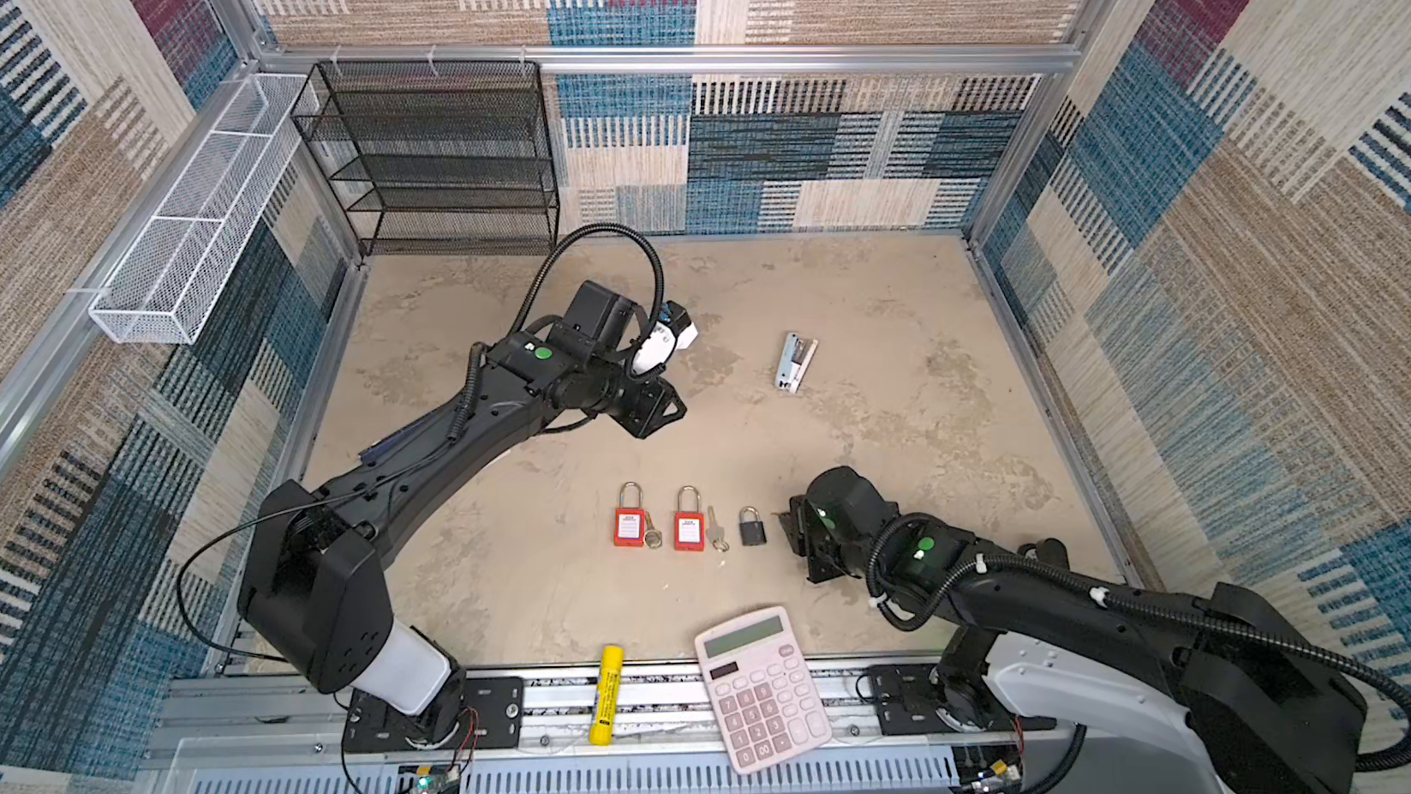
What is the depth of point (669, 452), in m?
0.957
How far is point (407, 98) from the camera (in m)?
1.041
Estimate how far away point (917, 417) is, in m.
1.002
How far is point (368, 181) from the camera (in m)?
1.125
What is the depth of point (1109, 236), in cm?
93.5
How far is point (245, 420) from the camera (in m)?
0.918
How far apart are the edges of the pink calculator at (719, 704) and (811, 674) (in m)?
0.112
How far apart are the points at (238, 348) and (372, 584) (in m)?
0.623
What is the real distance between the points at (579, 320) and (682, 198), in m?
0.638
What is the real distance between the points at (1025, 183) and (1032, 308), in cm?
22.0
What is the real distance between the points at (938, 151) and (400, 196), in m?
0.969
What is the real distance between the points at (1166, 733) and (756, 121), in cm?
90.1
